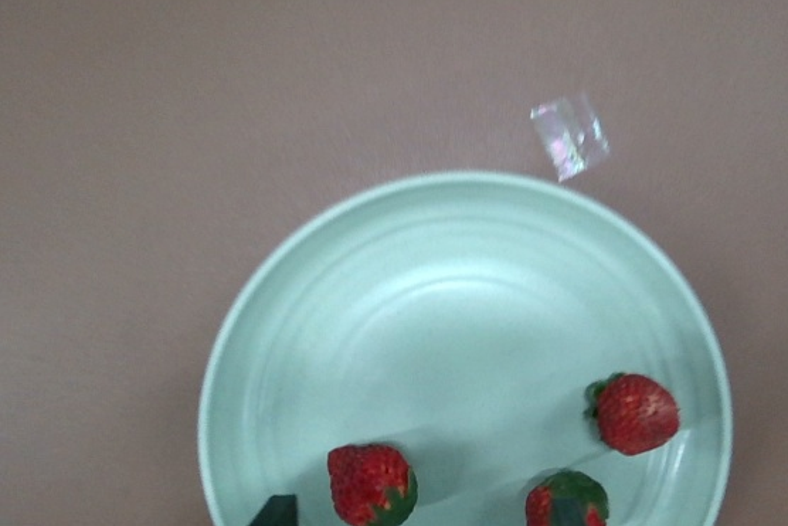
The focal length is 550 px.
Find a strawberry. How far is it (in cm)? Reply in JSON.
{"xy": [373, 481], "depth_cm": 20.5}
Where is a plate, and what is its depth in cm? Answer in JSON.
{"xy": [440, 318], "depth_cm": 22.3}
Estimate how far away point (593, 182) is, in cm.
22.5
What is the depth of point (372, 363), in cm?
22.3
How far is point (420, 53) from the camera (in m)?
0.219
